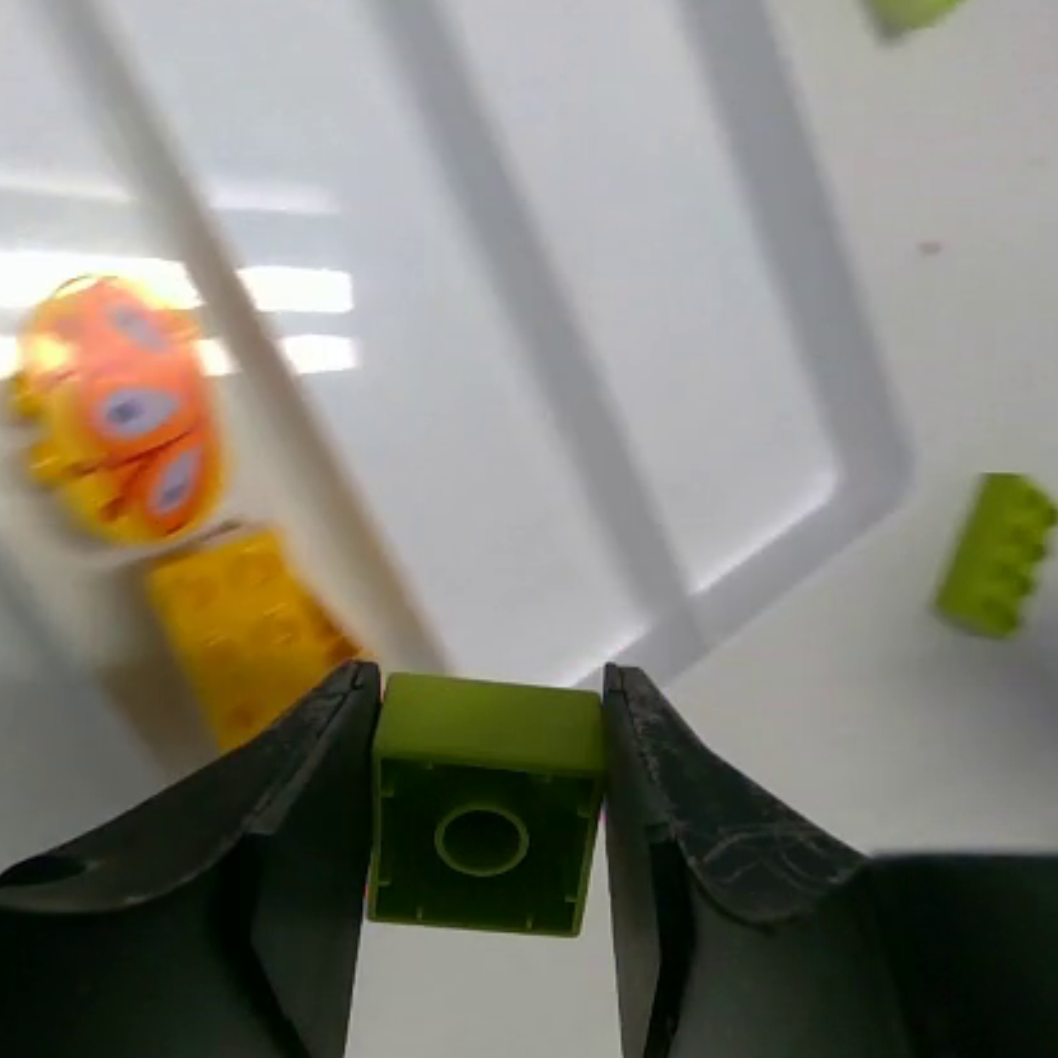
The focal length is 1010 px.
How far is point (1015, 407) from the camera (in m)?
0.429
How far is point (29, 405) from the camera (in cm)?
22.3
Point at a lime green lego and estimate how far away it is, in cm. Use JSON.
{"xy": [486, 770], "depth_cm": 12.6}
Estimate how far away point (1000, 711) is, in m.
0.450
